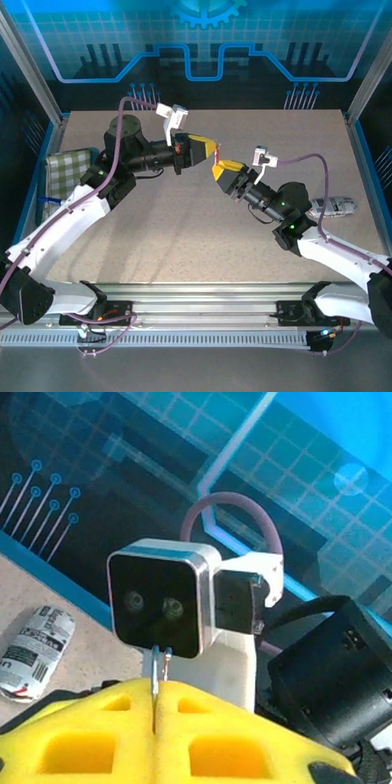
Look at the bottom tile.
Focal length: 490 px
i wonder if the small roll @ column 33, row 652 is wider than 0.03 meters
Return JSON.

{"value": true}

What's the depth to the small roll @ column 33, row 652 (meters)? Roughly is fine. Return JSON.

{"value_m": 0.57}

